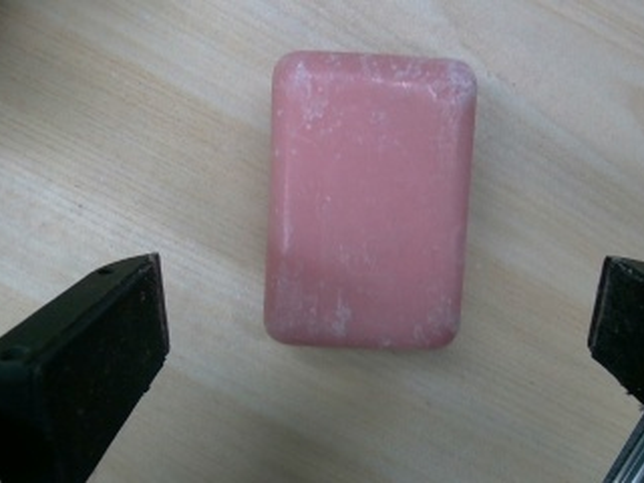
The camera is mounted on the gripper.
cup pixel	not visible
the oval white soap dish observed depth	oval white soap dish not found
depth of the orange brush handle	no orange brush handle in this image
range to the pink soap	0.11 metres
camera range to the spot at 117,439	0.15 metres
